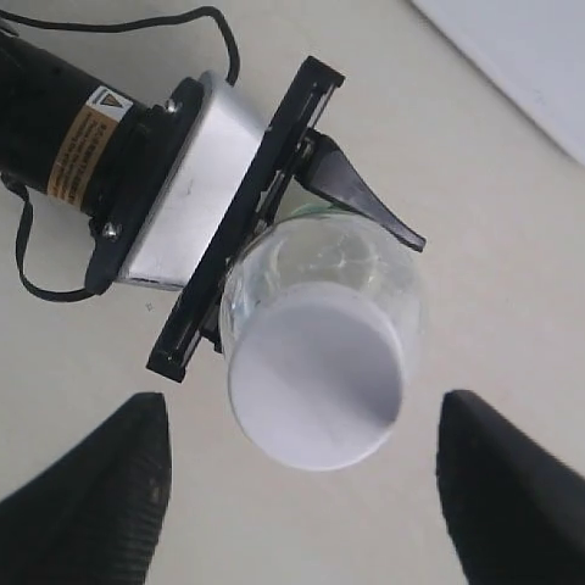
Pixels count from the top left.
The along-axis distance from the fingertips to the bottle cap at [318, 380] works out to 2 centimetres.
